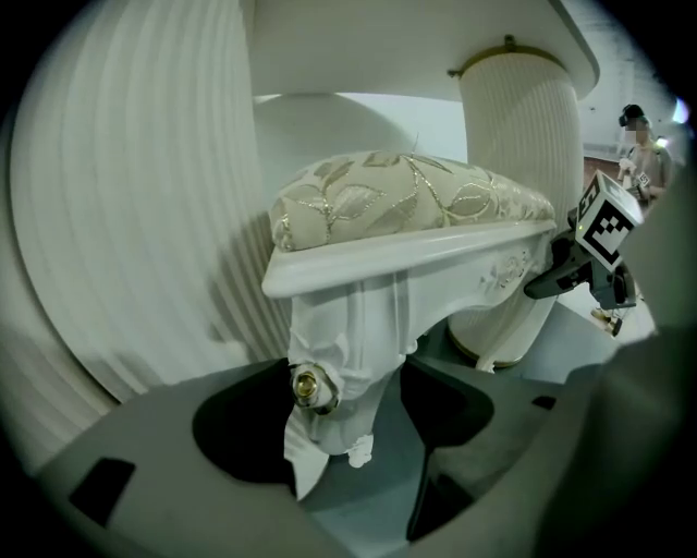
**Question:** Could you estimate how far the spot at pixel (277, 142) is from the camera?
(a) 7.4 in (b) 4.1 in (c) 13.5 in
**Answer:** c

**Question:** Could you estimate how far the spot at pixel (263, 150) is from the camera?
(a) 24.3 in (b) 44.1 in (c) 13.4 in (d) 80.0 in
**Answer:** c

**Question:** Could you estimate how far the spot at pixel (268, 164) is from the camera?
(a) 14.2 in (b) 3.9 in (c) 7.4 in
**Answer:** a

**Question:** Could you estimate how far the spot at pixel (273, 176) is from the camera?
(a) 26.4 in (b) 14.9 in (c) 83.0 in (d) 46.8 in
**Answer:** b

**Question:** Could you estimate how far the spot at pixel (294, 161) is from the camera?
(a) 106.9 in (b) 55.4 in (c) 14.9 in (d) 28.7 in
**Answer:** c

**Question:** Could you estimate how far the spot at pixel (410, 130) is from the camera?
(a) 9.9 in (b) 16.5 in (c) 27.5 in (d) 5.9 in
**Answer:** b

